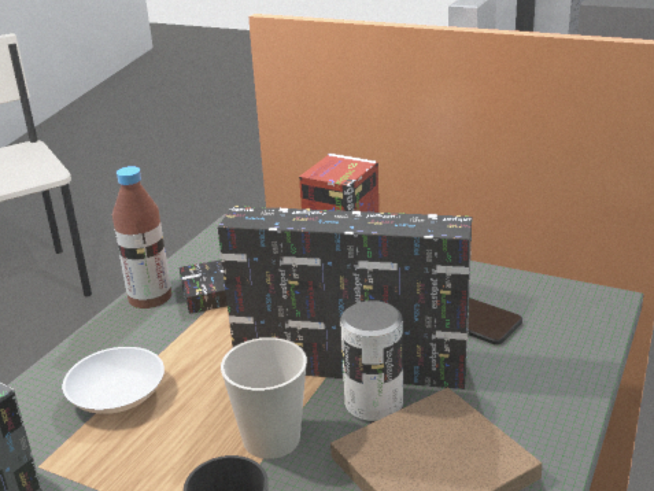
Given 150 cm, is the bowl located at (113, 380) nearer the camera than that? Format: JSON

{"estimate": true}

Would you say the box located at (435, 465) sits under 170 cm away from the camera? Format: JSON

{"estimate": true}

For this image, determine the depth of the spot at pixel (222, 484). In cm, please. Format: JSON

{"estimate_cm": 76.6}

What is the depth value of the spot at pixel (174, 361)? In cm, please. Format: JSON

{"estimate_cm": 104.7}

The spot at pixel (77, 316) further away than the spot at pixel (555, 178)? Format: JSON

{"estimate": true}

